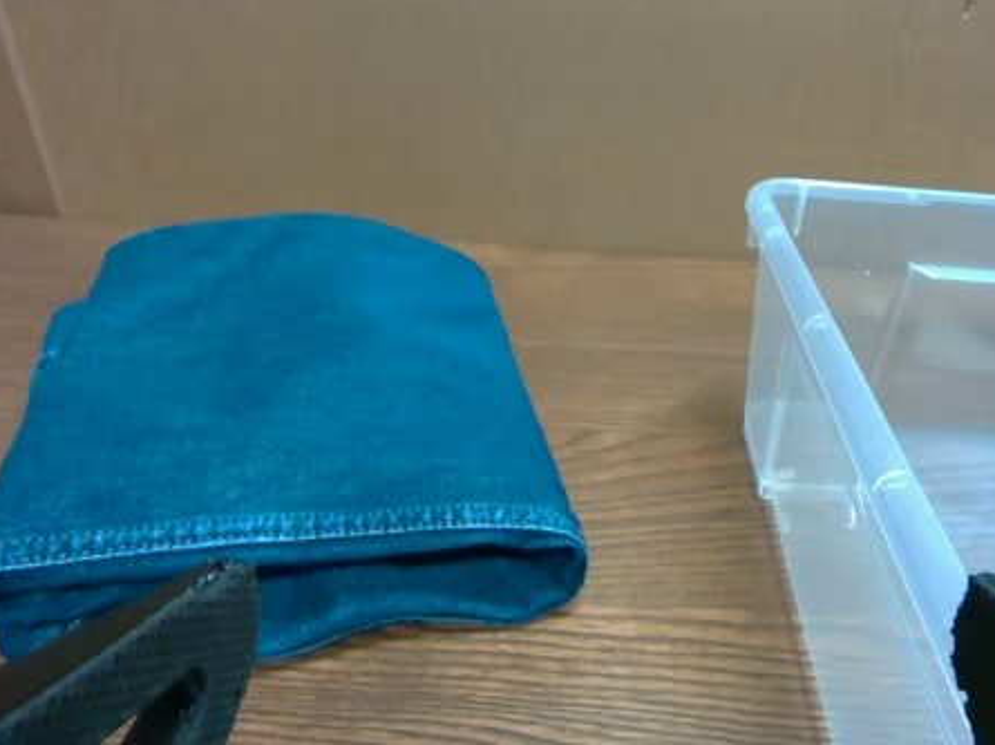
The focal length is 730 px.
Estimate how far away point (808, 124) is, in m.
0.580
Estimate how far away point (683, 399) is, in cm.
43.8
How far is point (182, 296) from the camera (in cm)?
39.3
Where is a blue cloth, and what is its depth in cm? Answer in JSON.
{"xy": [280, 423], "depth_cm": 29.9}
